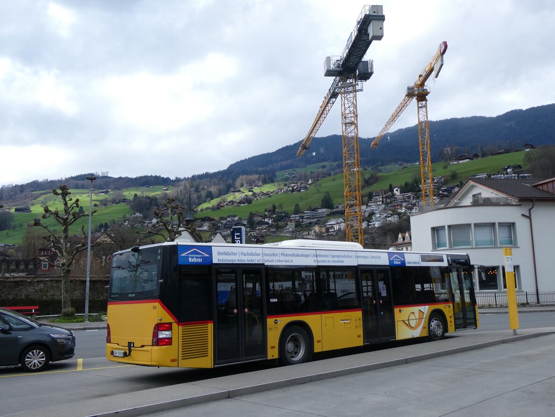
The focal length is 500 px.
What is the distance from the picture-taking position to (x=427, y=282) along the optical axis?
16364 millimetres

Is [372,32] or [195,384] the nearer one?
[195,384]

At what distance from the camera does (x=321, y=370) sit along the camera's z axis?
10727mm

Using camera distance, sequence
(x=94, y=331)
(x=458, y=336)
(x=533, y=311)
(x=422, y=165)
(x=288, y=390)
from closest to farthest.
(x=288, y=390) → (x=458, y=336) → (x=94, y=331) → (x=533, y=311) → (x=422, y=165)

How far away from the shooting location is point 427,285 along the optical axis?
1632cm

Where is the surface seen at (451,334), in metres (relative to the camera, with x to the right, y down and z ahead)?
(6.34, 4.61, 18.38)

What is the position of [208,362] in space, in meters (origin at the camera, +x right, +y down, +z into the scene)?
(-1.45, 3.20, 10.49)

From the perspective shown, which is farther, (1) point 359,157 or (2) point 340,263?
(1) point 359,157

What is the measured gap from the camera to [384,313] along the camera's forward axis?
14.7 meters

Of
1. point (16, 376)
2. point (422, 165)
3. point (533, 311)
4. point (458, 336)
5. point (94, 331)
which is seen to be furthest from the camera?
point (422, 165)

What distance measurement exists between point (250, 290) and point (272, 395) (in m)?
2.98

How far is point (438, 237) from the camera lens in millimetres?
39574

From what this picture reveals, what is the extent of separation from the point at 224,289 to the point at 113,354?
2780 mm

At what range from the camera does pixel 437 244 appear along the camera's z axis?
39.5 m

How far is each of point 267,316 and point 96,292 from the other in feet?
89.3

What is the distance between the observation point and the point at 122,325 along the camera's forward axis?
35.9ft

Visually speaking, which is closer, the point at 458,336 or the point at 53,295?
the point at 458,336

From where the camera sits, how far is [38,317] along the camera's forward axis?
31.3 m

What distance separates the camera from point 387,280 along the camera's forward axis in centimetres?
1501

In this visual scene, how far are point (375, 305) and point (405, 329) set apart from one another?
62.9 inches

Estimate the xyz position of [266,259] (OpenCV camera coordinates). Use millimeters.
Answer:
(-274, 1232, 12047)

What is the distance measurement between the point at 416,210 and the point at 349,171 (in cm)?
2328

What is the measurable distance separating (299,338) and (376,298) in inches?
124
